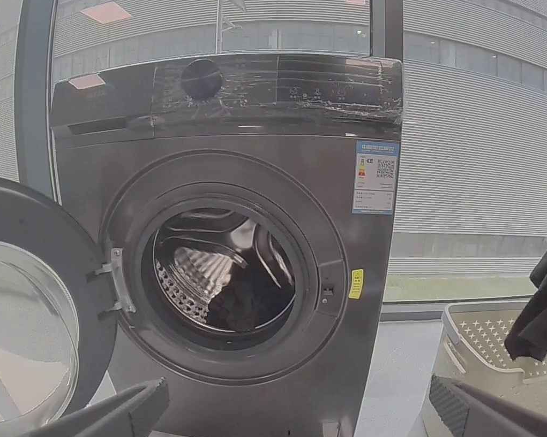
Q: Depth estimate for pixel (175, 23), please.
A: roughly 97.7 centimetres
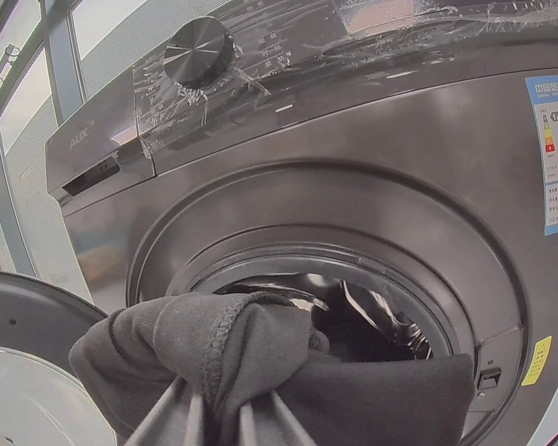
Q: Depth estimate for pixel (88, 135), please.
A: roughly 22.7 centimetres
